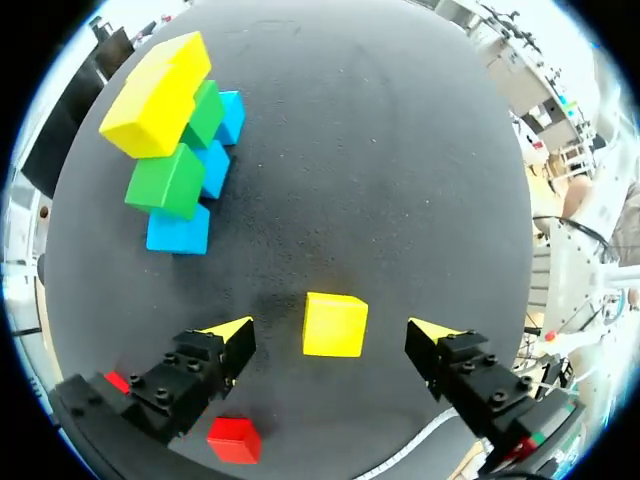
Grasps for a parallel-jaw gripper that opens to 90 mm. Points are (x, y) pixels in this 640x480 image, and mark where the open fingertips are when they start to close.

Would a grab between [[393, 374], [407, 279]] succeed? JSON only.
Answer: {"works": false, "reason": "misses"}

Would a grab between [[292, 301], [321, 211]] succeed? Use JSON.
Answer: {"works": false, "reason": "finger_hits_object"}

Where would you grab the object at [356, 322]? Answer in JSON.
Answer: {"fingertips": [[285, 313], [369, 321]]}

